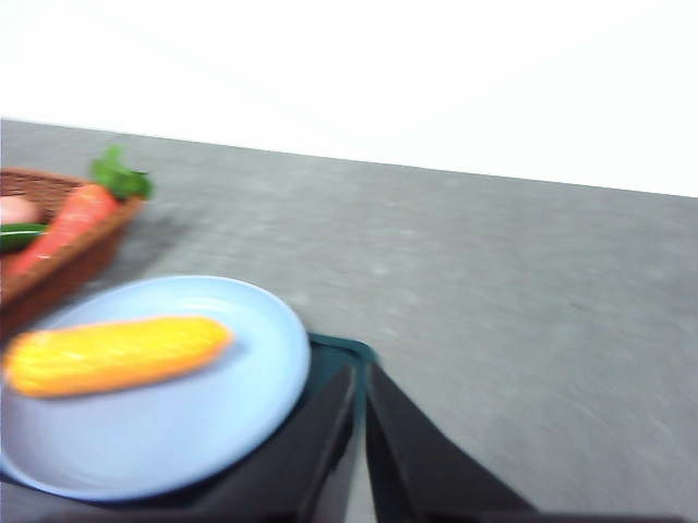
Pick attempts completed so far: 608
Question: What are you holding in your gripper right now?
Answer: Nothing

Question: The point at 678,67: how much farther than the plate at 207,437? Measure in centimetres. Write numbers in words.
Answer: twenty-six centimetres

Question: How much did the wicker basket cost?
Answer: I can't tell the basket's price from the photo.

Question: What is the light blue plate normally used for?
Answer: Serving or holding food

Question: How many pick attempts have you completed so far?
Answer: 608 pick attempts

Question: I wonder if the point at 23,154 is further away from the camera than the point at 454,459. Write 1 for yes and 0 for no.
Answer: 1

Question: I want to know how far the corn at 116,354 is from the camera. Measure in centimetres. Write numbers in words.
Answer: thirty-two centimetres

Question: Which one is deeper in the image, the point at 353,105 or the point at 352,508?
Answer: the point at 353,105

